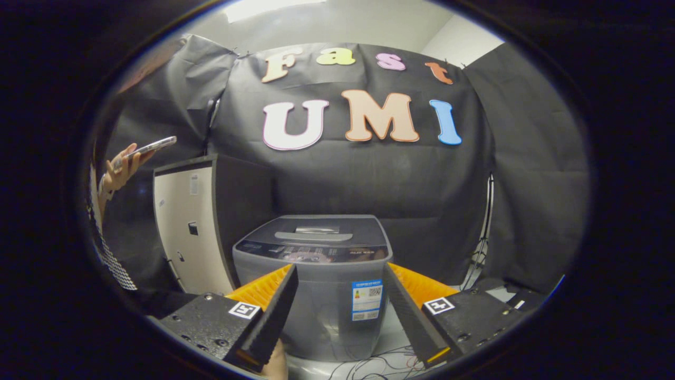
(1) which is nearer, the spot at x=353, y=92 or the spot at x=381, y=303
Answer in a sentence.
Solution: For the spot at x=353, y=92 versus the spot at x=381, y=303, closer to the camera is the spot at x=381, y=303.
(2) Calculate the distance from the small grey top-loading washing machine located at x=321, y=295 to the spot at x=353, y=92. Answer in a sentence.
Solution: Between the small grey top-loading washing machine located at x=321, y=295 and the spot at x=353, y=92, the distance is 85.3 cm.
(3) farther from camera: the spot at x=415, y=113 than the small grey top-loading washing machine located at x=321, y=295? (yes/no)
Solution: yes
(4) Which has more distance from the camera: the spot at x=271, y=142 or the spot at x=465, y=246? Answer in a sentence.
Solution: Of the pair the spot at x=465, y=246 and the spot at x=271, y=142, the one farther out is the spot at x=465, y=246.
(5) What's the distance to the spot at x=368, y=315 from the camera position? Answer in a sentence.
Solution: In camera coordinates, the spot at x=368, y=315 has a depth of 33.1 cm.
(6) what depth is the spot at x=399, y=242 at
Answer in a sentence.
Solution: The range from the camera to the spot at x=399, y=242 is 69.9 cm.
